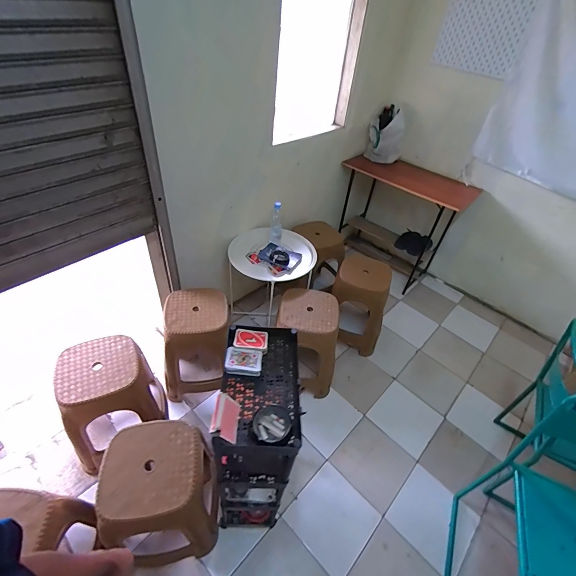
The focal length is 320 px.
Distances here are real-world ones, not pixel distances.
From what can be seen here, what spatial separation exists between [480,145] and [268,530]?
2.19 meters

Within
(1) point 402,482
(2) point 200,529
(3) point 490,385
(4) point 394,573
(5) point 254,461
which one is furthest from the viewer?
(3) point 490,385

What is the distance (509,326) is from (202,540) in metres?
2.15

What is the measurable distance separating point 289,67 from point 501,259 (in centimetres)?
166.4

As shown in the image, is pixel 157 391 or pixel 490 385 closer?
pixel 157 391

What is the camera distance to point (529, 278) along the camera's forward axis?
1.99 m

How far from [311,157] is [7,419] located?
1.92 metres

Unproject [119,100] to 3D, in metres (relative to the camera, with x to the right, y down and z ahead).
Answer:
(-0.510, -0.566, 0.977)

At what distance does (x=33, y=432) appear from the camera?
137.1 cm

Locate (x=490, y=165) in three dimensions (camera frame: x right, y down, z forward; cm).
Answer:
(116.1, -70.0, 185.5)

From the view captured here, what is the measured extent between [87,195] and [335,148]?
140.7 cm

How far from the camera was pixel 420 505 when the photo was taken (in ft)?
4.42

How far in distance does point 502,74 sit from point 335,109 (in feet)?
2.79

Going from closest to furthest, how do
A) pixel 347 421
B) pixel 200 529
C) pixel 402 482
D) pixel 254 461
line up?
pixel 254 461 → pixel 200 529 → pixel 402 482 → pixel 347 421

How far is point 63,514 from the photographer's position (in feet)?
2.95

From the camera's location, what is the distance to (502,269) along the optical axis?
6.779 feet

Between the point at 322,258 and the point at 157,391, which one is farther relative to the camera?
the point at 322,258

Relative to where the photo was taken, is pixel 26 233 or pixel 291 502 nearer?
pixel 26 233

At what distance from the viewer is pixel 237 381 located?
81.6 cm

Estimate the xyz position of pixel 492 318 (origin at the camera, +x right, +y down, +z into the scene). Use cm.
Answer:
(138.2, 20.8, 219.3)

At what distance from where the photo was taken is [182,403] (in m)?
1.59

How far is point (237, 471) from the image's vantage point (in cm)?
88.0

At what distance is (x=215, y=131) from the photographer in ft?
4.13
